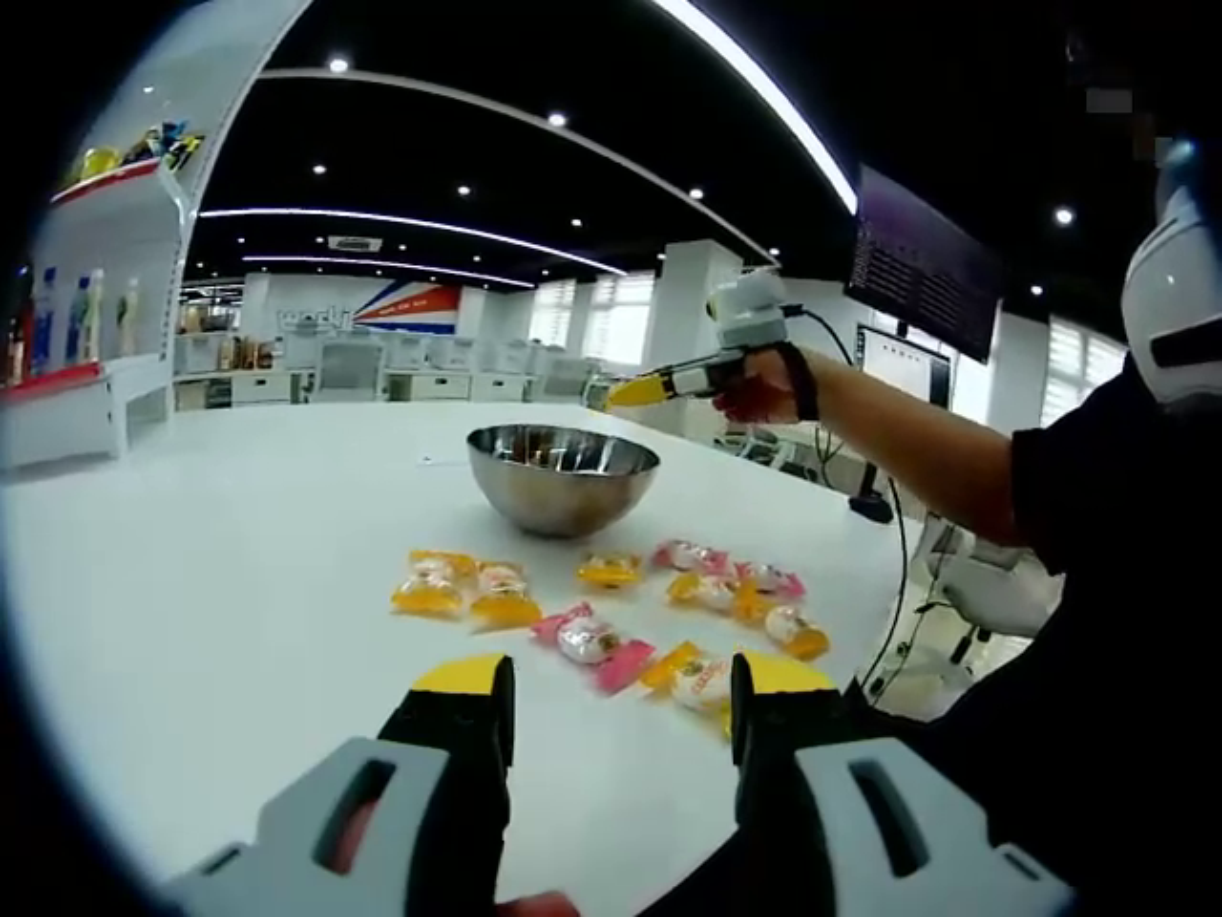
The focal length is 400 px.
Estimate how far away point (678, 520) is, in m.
0.505
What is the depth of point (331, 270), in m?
5.363
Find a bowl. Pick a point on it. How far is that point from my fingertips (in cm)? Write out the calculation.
Where the fingertips would meet: pixel (615, 621), depth ≈ 12.4 cm
Bowl: pixel (562, 476), depth ≈ 32.1 cm
Forward = object depth − fingertip depth = 32.1 − 12.4 = 19.7 cm
Right of the fingertips ≈ -4.7 cm
Down from the fingertips ≈ -4.1 cm
Distance = √(forward² + right² + down²) = √(19.7² + (-4.7)² + (-4.1)²) = 20.7 cm
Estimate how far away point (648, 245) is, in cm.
482.4
